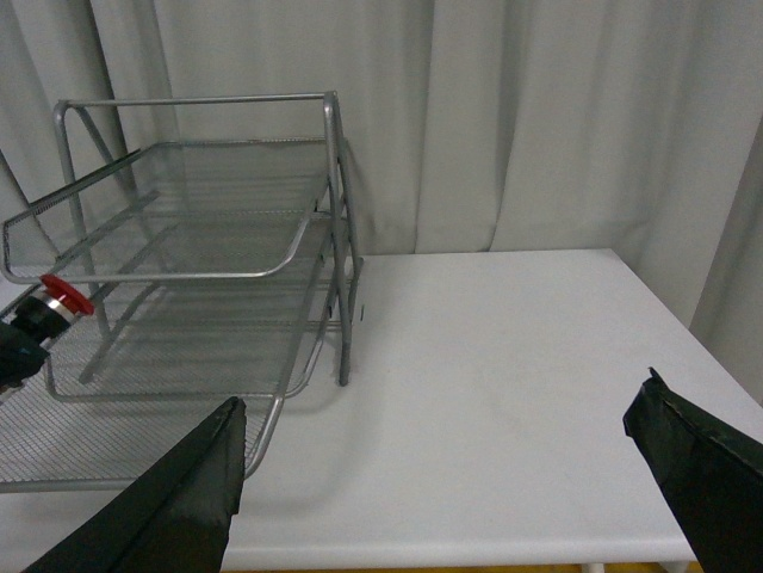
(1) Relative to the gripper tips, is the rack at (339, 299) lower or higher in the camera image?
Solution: higher
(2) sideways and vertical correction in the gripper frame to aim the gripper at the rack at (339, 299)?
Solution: 0.057 m to the left, 0.200 m down
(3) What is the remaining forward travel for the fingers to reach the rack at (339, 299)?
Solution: about 0.376 m
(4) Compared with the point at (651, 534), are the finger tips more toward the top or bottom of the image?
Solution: top
